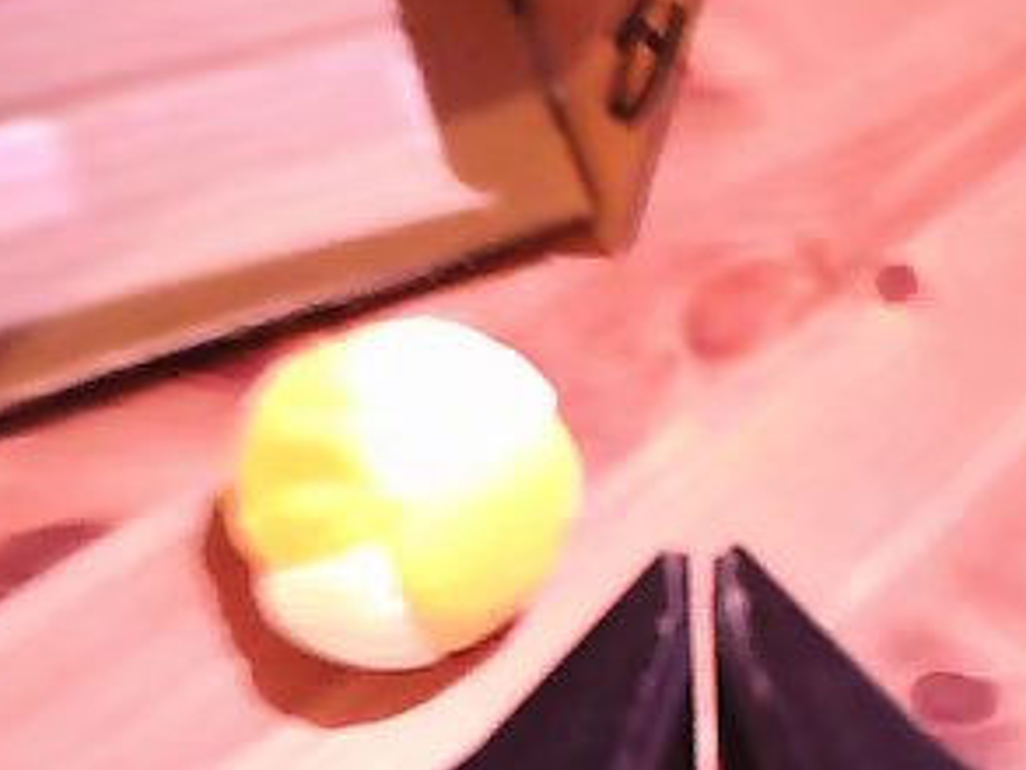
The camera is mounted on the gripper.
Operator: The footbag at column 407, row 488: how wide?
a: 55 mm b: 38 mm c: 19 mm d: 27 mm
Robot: a
